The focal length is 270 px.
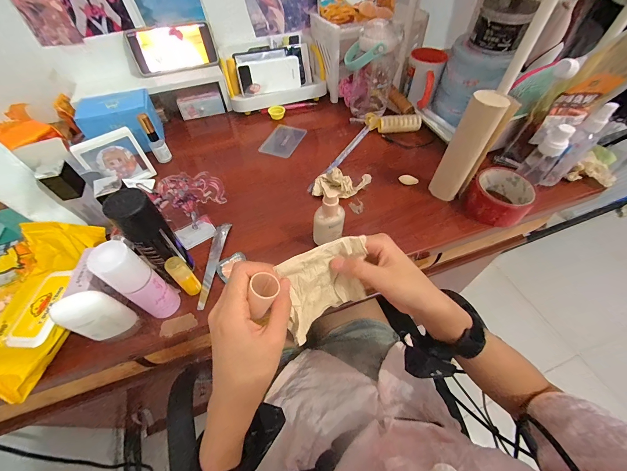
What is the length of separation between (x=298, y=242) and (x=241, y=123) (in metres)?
0.41

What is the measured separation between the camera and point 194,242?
421 mm

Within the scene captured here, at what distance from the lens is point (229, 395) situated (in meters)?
0.22

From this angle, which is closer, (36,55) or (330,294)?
(330,294)

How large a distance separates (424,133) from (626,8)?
307 millimetres

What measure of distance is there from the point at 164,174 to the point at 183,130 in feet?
0.56

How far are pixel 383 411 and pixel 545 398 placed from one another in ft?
0.66

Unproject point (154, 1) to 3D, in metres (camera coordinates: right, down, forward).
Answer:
(-0.308, -0.454, 0.523)

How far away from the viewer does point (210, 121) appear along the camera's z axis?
2.139 feet

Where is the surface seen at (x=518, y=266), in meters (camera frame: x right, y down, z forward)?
(1.170, 0.177, 1.538)

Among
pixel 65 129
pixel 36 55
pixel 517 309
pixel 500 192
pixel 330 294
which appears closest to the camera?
pixel 330 294

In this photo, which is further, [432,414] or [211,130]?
[211,130]

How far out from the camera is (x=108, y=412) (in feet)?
2.58

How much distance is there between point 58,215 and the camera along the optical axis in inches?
14.81

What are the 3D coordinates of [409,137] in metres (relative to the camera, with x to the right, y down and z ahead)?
(0.209, -0.212, 0.585)

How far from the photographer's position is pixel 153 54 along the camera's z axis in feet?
1.85

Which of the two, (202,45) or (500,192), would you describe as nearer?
(500,192)

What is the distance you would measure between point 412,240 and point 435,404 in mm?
276

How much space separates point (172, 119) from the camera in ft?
2.02

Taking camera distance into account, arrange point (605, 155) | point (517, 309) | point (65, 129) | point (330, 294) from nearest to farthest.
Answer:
point (330, 294)
point (65, 129)
point (605, 155)
point (517, 309)

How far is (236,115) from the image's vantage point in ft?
2.13

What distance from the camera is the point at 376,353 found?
1.659 feet

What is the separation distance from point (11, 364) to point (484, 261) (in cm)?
86.0
